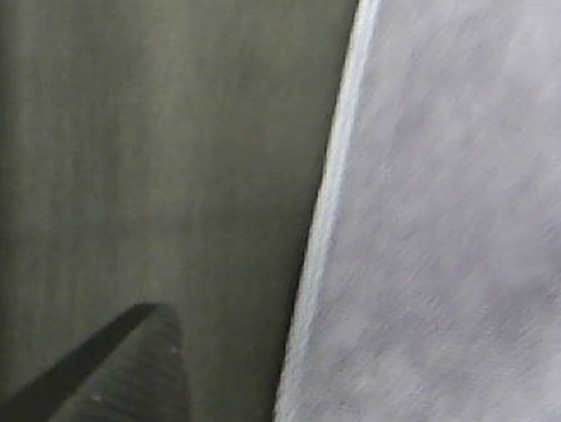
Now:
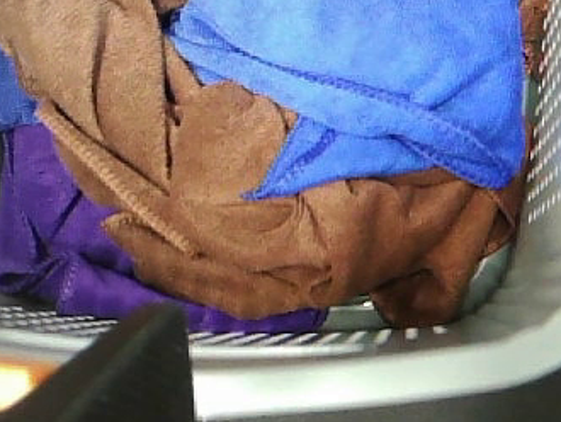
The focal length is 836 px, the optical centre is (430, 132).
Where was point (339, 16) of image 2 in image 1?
out of view
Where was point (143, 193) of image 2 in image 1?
out of view
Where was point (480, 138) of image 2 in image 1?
out of view
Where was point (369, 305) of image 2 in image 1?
out of view
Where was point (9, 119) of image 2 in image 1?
out of view
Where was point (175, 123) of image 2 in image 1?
out of view
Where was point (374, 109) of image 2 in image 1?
out of view
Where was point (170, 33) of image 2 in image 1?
out of view
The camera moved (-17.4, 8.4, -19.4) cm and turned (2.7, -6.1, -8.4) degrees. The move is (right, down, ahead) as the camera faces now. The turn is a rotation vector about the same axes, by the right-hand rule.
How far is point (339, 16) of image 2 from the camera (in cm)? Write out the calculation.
Same point in image 1: out of view, so can't triangulate
Depth ≈ 35.5 cm
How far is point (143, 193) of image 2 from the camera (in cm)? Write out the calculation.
Same point in image 1: out of view, so can't triangulate
Depth ≈ 33.4 cm
